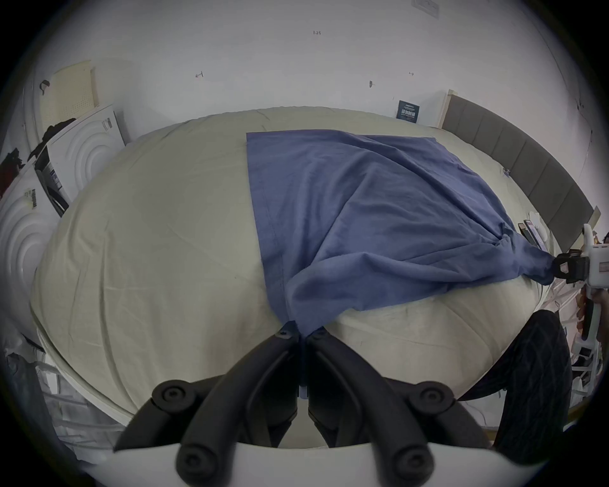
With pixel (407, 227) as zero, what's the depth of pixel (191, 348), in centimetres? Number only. -9.2
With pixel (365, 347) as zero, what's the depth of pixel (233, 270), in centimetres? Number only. 4.2
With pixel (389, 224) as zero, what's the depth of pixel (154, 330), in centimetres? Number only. -9.2
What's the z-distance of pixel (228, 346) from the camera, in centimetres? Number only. 12.7
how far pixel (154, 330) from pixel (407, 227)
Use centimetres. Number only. 31.6
